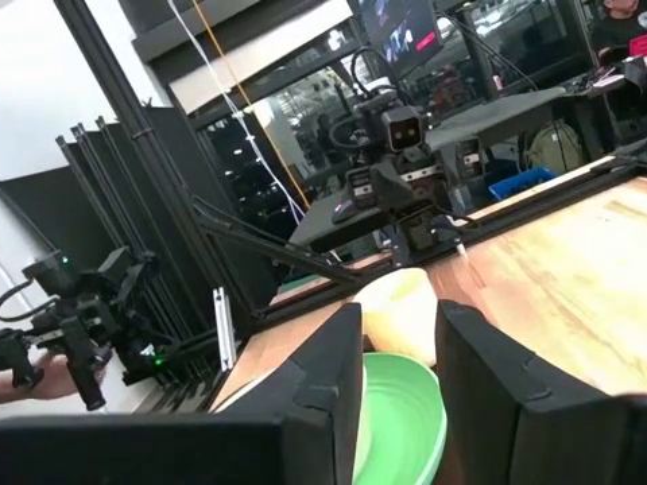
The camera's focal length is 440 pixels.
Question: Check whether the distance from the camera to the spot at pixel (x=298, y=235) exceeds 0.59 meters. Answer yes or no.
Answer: Yes.

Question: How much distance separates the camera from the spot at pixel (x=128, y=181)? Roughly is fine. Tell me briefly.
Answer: The depth is 2.8 meters.

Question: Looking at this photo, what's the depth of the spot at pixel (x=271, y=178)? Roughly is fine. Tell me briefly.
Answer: It's about 3.6 meters away.

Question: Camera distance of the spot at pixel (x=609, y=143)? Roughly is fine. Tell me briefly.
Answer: About 3.0 meters from the camera.

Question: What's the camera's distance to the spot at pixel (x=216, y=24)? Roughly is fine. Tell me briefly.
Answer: Estimated at 3.4 meters.

